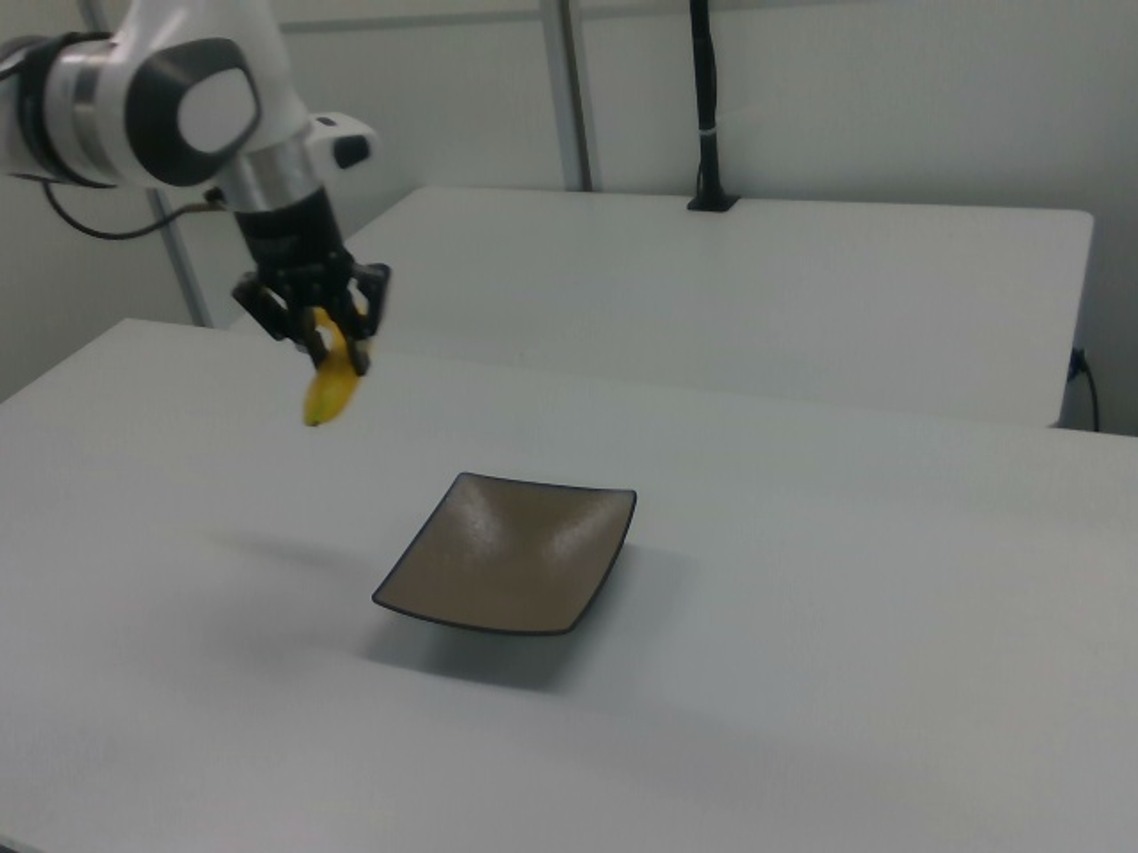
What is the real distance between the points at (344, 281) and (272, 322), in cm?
8.4
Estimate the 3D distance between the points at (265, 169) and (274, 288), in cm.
13.1
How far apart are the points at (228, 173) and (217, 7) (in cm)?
12.1
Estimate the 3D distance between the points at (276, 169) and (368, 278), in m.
0.121
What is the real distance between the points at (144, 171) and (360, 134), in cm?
19.0
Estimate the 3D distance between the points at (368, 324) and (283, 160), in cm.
16.3
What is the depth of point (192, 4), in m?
0.719
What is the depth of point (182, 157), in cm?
70.8
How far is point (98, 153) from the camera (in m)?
0.707
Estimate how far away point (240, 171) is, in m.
0.800
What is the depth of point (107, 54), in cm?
70.0
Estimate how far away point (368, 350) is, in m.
0.954
